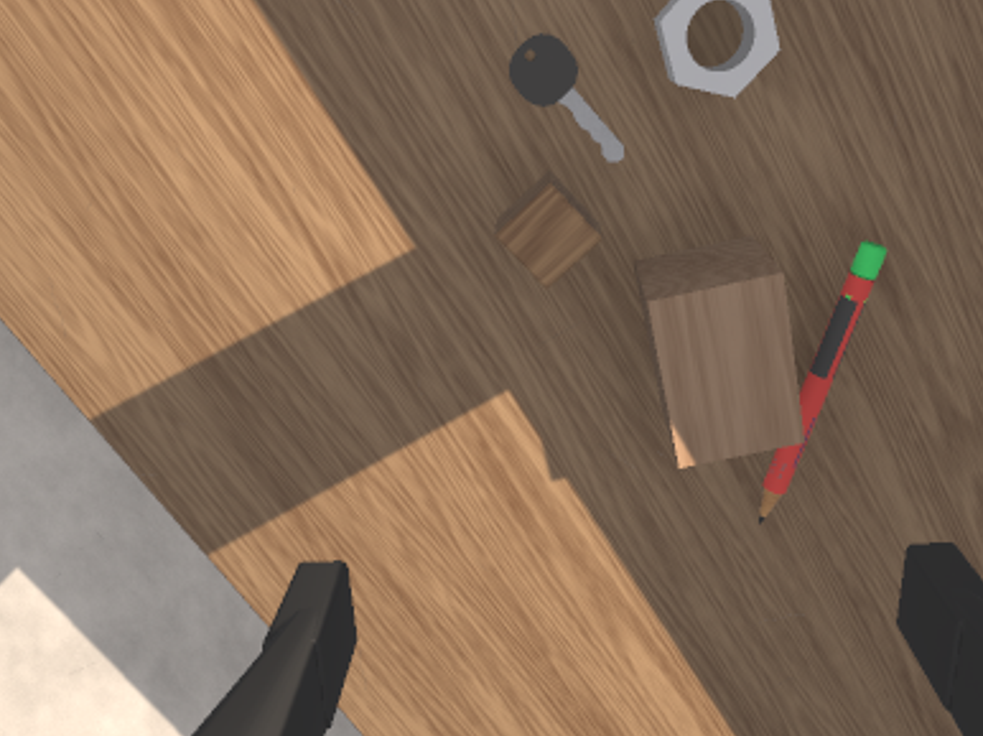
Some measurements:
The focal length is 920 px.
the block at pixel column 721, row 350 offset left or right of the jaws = Right 0.05 m
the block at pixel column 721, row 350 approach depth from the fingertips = 0.19 m
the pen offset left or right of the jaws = Right 0.10 m
